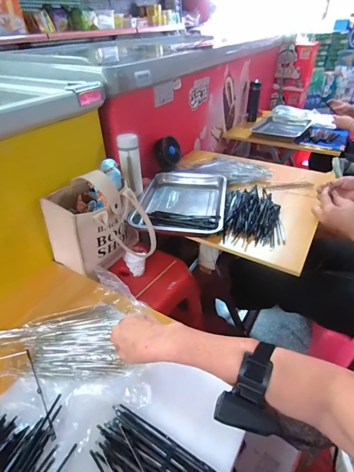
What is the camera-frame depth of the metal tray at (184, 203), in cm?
92.8
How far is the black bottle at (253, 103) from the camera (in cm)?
167.5
